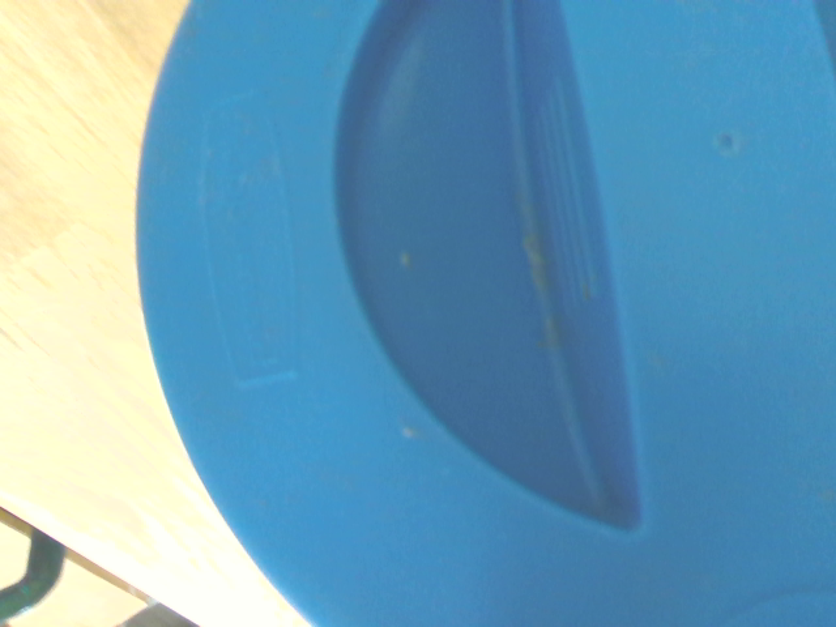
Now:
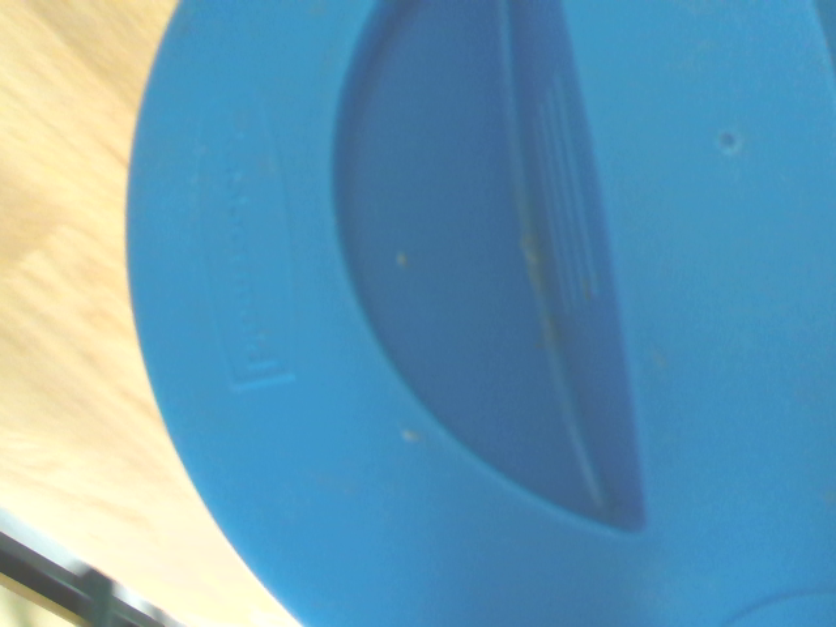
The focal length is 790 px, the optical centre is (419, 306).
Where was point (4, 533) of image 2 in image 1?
out of view
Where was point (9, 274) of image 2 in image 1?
[11, 270]
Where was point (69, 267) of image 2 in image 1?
[81, 268]
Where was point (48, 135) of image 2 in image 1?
[74, 128]
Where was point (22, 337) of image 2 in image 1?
[19, 332]
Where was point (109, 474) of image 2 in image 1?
[97, 465]
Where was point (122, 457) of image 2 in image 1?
[114, 451]
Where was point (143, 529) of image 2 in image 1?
[126, 515]
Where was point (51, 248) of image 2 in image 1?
[62, 247]
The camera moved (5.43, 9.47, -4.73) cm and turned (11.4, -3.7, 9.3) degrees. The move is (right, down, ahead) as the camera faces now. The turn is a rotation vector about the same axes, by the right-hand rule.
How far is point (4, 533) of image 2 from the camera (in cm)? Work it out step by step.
In image 1: out of view, so can't triangulate
Depth by eye ~ 72.4 cm
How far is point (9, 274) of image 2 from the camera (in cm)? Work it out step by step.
In image 1: (11, 270)
Lens distortion: small
Corrected for the turn = (11, 270) rotated by (-11.4, 3.7, -9.3) degrees = (79, 488)
Shift in y = 488 - 274 = 214 px
Pixels from centre = 488 - 306 = 182 px
Depth = (focal length * move down - pixels from centre * move ahead) / shift = (790 * 9.47 - 182 * (-4.73)) / 214 = (7481.3 - (-860.86)) / 214 = 8342.16 / 214 = 39.0 cm
